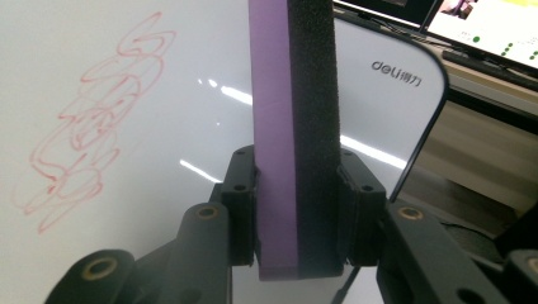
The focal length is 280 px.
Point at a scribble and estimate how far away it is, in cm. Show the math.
Pixel: (71, 157)
Edges: (39, 212), (159, 31)
Size in the image = sqrt((159 - 39)**2 + (212 - 31)**2) = 217 px
Real size ~ 16.2 cm
Distance = focal length * real size / size in the image = 280 * 16.2 / 217 = 20.9 cm
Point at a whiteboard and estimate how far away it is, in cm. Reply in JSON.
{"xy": [126, 98], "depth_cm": 20.4}
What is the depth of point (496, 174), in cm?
122.5
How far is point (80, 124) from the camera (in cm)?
20.9
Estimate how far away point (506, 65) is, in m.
1.217
